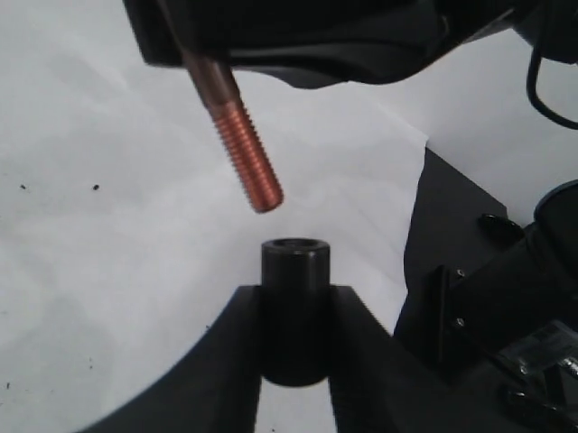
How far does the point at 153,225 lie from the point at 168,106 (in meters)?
0.139

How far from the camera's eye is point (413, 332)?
362 millimetres

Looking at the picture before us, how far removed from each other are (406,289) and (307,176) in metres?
0.139

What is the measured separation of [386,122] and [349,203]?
244 mm

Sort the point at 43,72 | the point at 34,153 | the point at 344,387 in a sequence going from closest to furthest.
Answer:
1. the point at 344,387
2. the point at 34,153
3. the point at 43,72

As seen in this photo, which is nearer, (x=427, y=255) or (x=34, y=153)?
(x=34, y=153)

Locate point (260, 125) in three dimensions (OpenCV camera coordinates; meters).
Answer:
(-0.030, -0.073, 0.452)

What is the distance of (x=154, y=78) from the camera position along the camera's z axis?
41.1 cm

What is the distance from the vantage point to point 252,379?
0.096 meters

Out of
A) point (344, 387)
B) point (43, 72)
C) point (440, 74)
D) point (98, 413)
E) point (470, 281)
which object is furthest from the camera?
point (440, 74)

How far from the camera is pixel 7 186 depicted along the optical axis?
10.26 inches

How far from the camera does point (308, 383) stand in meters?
0.106

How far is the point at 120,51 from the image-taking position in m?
0.409

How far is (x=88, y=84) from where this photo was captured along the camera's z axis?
35.7 cm

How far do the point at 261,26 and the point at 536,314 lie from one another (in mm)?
344

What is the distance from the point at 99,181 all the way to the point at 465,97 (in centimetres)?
51.2

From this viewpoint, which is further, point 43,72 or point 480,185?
point 480,185

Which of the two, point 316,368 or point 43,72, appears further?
point 43,72

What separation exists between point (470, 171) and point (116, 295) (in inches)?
22.19

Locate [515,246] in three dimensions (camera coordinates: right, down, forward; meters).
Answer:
(0.192, 0.042, 0.384)

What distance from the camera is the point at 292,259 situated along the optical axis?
106 mm

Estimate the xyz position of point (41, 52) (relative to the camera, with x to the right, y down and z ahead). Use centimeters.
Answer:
(-19.4, -11.3, 35.2)

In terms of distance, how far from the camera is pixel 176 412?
6.3 cm
